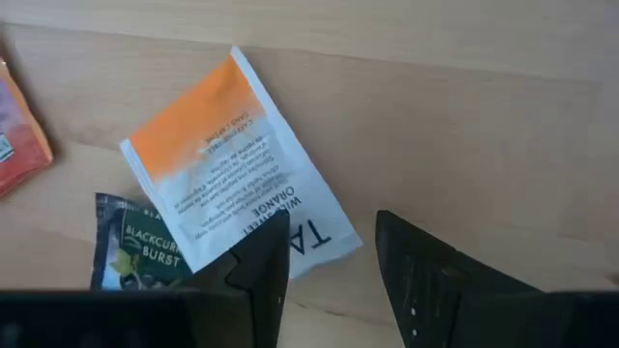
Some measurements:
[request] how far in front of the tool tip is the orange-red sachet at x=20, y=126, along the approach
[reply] Looks like 4.6 cm.
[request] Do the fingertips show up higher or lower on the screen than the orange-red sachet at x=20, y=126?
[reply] In the shot, the fingertips appear lower than the orange-red sachet at x=20, y=126.
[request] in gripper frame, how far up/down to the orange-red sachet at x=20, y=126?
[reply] Move the gripper 2.6 cm up.
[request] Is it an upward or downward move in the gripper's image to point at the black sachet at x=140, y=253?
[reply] It's down.
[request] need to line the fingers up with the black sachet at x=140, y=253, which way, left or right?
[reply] Left, judging by the image.
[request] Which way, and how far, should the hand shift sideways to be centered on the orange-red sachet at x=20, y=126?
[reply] 14.4 cm to the left.
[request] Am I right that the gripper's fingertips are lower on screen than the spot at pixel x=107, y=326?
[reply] No.
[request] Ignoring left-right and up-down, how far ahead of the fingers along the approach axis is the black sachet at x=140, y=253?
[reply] About 1.3 cm along the axis.
